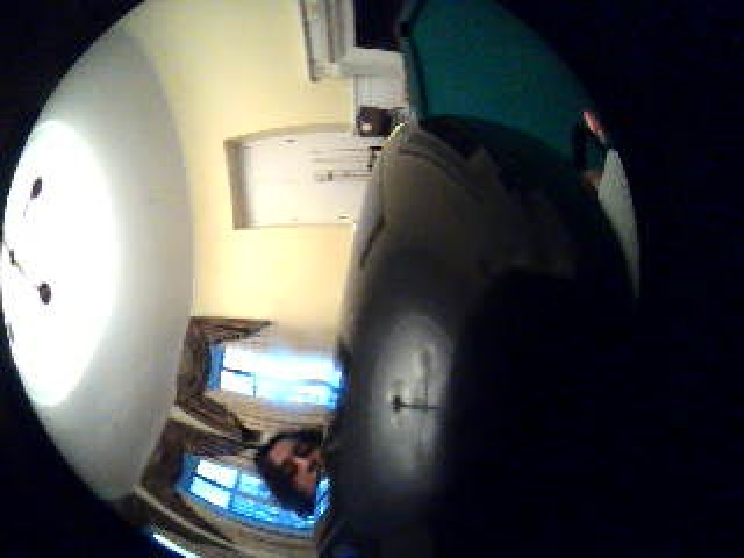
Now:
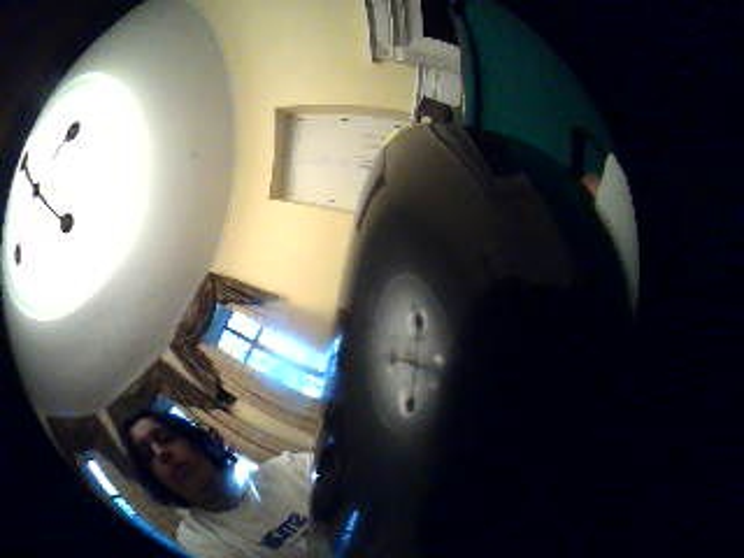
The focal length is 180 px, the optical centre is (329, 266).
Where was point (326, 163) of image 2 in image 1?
[282, 184]
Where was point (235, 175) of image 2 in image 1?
[194, 213]
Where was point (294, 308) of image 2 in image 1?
[286, 327]
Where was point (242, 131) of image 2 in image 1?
[193, 168]
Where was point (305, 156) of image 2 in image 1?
[260, 182]
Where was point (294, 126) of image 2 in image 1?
[241, 155]
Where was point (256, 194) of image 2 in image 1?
[220, 228]
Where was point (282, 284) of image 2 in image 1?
[268, 309]
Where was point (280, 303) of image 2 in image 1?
[272, 327]
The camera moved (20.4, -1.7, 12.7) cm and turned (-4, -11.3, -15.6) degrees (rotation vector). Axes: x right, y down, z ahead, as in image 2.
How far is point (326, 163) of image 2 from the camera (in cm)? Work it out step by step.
Same point in image 1: (282, 184)
Lens distortion: too large to triangulate
Depth by eye ≈ 240.4 cm
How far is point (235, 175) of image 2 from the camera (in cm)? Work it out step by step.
Same point in image 1: (194, 213)
Lens distortion: too large to triangulate
Depth by eye ≈ 270.8 cm
